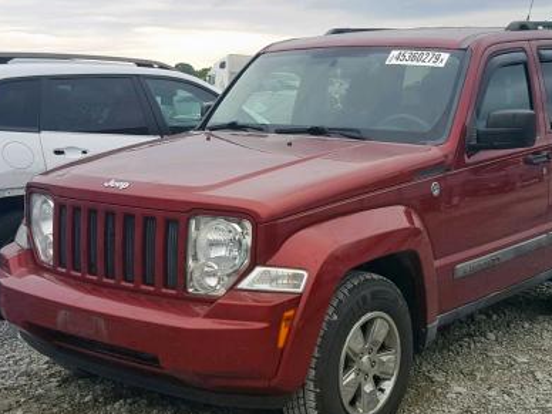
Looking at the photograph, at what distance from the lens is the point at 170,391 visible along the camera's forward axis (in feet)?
12.3

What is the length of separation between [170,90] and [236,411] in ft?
11.6

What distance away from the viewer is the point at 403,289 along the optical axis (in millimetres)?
4345

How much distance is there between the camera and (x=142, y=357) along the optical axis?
12.2 feet

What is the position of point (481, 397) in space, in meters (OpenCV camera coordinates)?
(1.08, 1.00, 4.61)

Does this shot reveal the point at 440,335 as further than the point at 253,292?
Yes

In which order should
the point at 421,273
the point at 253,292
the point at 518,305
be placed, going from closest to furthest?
the point at 253,292 → the point at 421,273 → the point at 518,305

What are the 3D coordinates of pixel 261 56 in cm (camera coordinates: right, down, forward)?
(-10, -98, 580)

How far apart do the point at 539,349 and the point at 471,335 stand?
1.49 ft

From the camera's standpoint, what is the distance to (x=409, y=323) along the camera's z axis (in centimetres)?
412

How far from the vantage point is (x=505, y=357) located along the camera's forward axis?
525cm

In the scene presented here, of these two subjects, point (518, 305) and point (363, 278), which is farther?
point (518, 305)

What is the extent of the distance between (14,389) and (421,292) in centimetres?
224

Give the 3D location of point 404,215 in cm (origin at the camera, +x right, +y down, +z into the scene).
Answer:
(60, 4, 410)

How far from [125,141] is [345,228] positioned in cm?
333

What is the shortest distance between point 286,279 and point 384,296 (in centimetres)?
60

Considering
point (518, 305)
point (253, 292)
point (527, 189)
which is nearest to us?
point (253, 292)

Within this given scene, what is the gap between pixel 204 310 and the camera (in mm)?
3554

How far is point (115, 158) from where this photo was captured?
14.8 feet

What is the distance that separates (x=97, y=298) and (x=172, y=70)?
12.8ft

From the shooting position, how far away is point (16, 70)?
6.36m

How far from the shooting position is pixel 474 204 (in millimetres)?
4616

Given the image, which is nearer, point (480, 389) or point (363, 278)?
point (363, 278)
